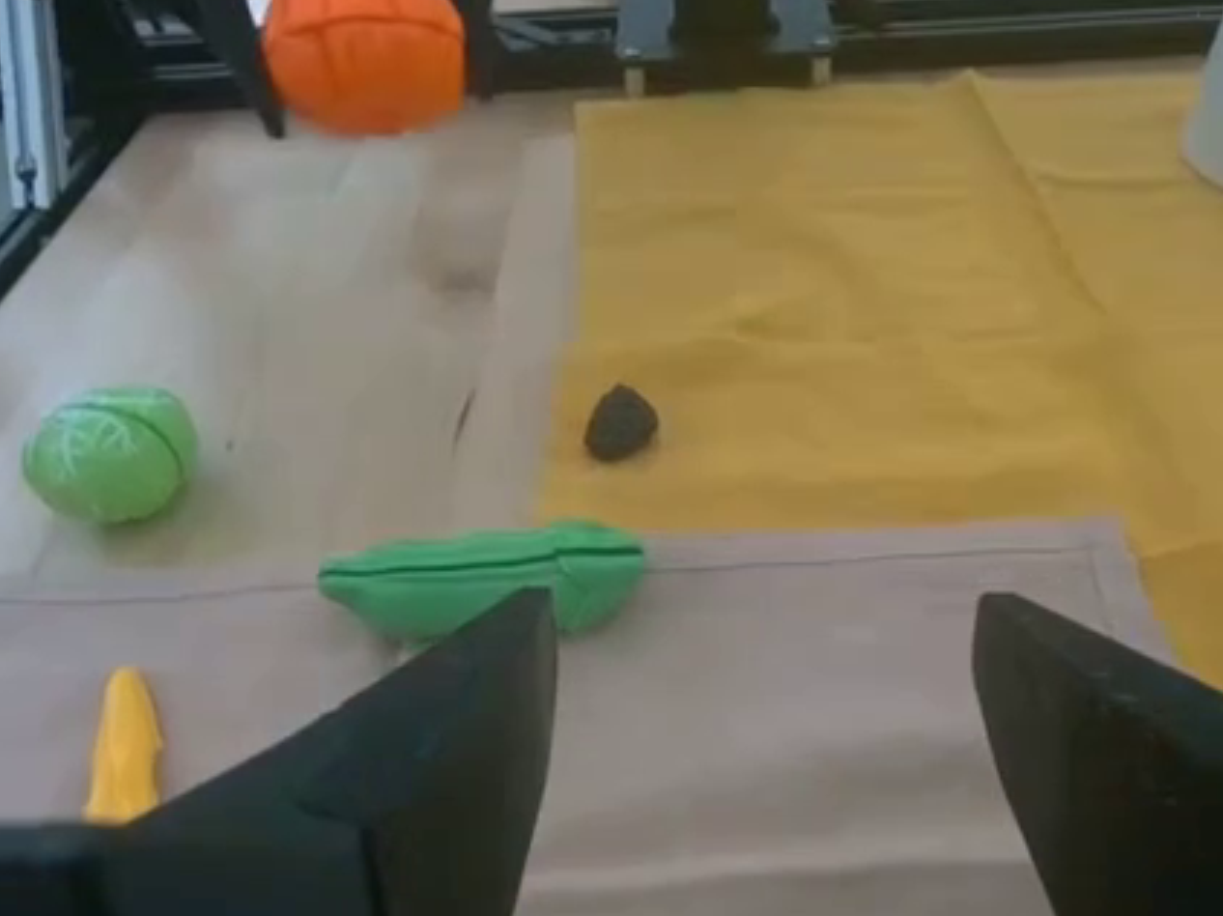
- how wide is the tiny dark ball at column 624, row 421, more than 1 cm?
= Yes
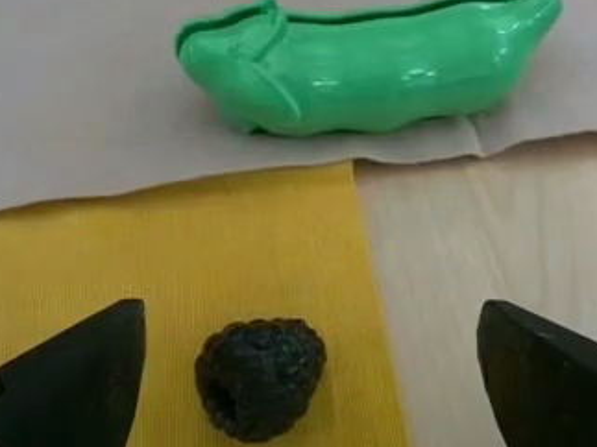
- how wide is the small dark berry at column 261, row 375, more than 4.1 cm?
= No
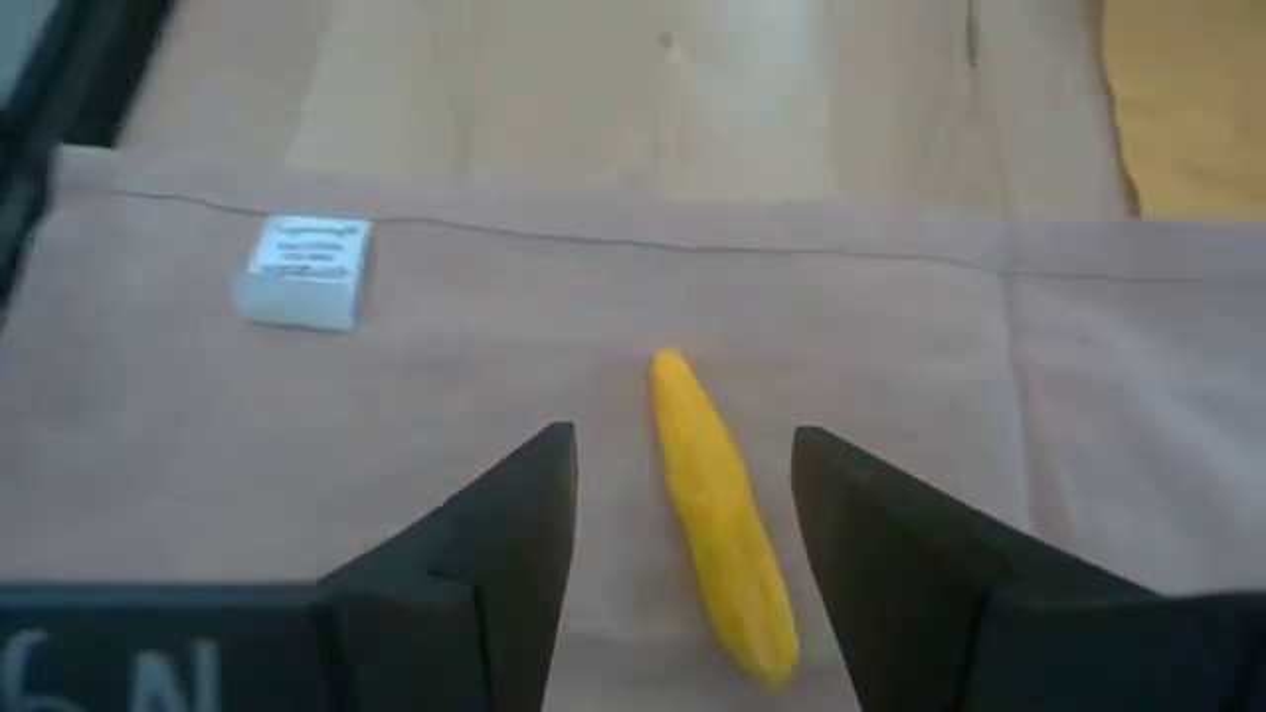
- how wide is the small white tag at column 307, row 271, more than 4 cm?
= No
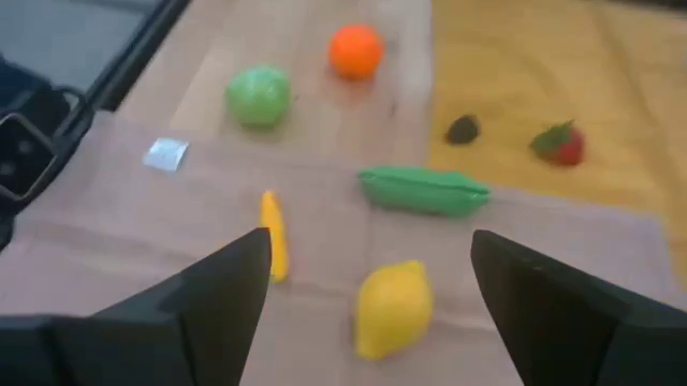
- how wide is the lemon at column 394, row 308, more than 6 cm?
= No
